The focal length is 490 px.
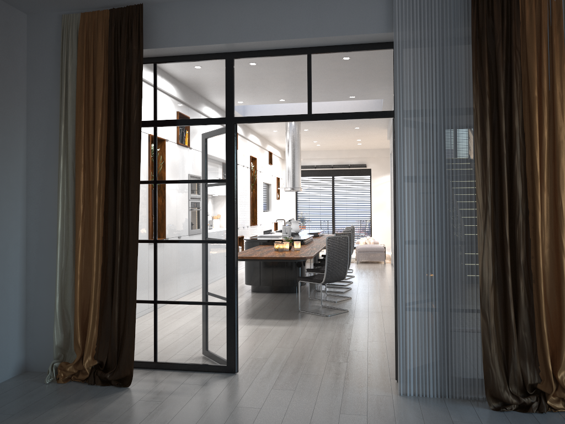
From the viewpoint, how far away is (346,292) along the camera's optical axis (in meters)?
8.02

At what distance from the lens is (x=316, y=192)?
16801 millimetres

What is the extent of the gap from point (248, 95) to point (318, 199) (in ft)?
42.5

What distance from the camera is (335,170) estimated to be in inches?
654

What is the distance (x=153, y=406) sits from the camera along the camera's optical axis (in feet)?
11.2

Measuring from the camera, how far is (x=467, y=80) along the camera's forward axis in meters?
3.56

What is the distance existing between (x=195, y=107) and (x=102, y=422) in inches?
97.9

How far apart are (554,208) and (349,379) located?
2.00 m

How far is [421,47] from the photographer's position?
3620mm

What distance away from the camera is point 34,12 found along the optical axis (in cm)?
422

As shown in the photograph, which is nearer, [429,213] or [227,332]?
[429,213]

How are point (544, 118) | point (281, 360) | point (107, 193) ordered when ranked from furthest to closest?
point (281, 360) → point (107, 193) → point (544, 118)

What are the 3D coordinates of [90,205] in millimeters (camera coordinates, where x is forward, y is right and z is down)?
(4028, -1583, 49)

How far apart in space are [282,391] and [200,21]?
117 inches

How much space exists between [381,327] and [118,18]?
4189 millimetres

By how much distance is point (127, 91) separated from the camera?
3984 mm

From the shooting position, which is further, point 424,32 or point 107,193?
point 107,193

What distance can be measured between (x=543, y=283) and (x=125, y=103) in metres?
3.43

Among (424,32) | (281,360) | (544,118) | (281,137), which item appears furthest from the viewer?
(281,137)

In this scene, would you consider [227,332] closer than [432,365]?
No

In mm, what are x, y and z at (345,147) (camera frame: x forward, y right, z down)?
(15722, 2013, -1672)

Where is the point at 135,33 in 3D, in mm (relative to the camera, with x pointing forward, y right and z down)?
(3955, -1189, -1335)

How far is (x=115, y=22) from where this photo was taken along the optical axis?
4033mm
